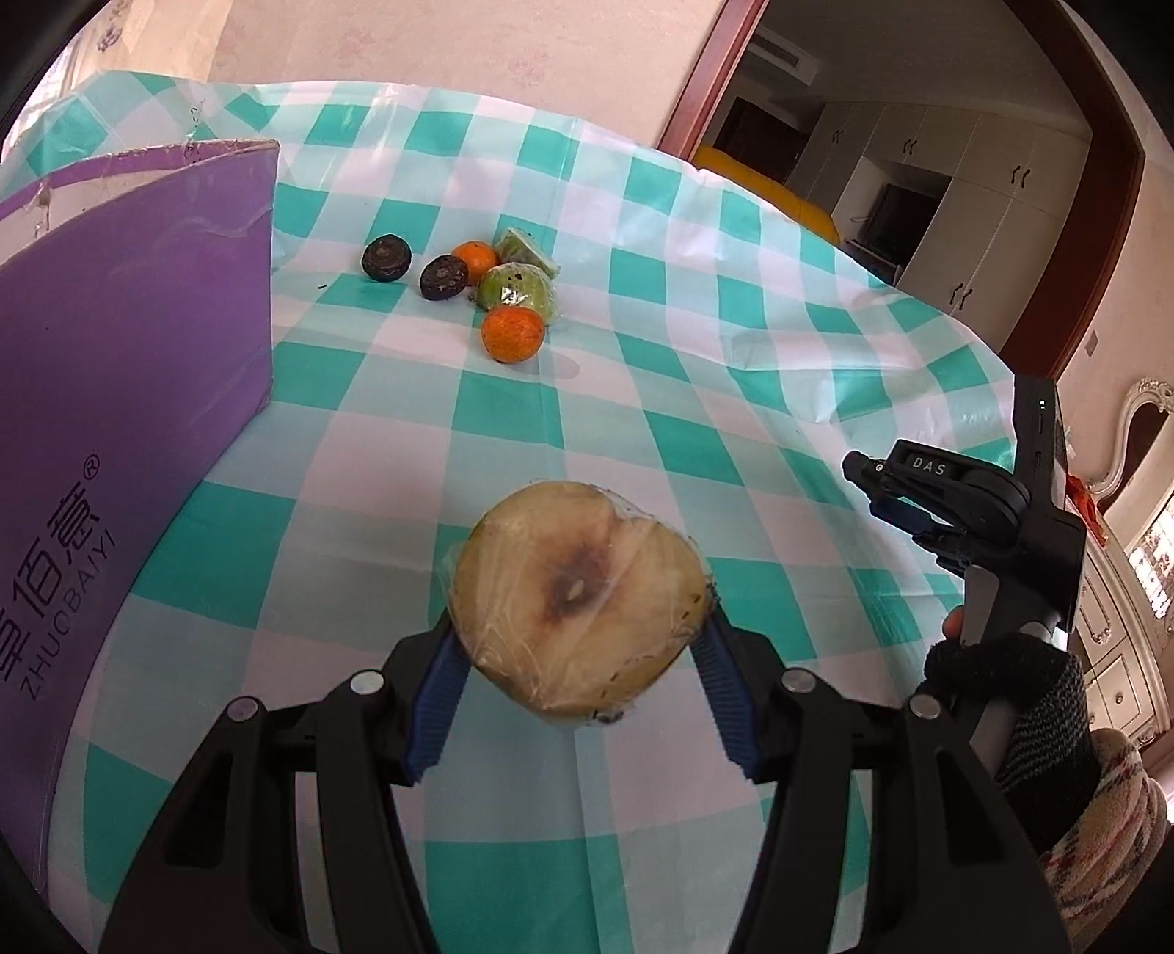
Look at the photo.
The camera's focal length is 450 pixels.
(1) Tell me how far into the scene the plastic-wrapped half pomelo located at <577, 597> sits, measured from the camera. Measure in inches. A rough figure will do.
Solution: 4
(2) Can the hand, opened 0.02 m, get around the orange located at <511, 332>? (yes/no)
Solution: No.
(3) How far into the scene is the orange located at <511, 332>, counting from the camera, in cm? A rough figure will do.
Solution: 25
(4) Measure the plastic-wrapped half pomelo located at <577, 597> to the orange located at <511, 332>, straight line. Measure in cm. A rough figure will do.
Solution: 19
